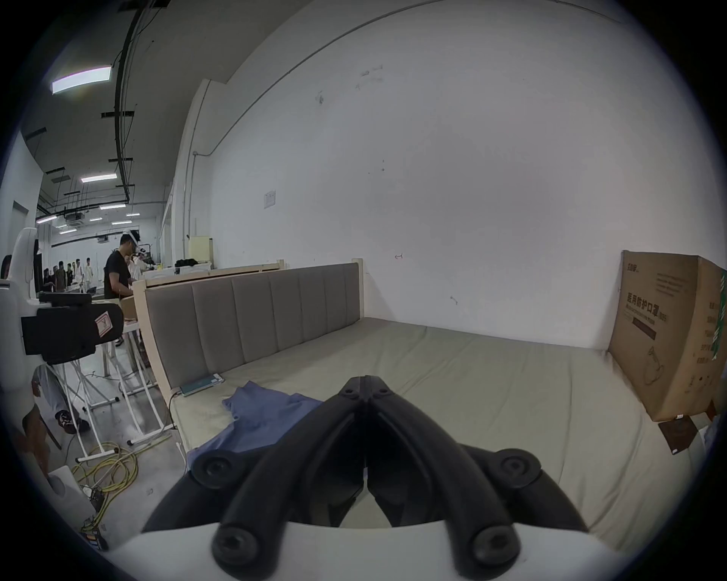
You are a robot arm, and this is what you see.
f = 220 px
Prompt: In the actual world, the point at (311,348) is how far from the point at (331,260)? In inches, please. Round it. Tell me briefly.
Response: ~30 inches

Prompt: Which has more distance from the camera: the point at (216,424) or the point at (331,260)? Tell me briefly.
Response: The point at (331,260) is the more distant one.

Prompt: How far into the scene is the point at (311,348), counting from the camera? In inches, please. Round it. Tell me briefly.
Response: It's about 36 inches away.

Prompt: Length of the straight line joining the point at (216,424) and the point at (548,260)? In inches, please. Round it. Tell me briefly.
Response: I'd say 55 inches.

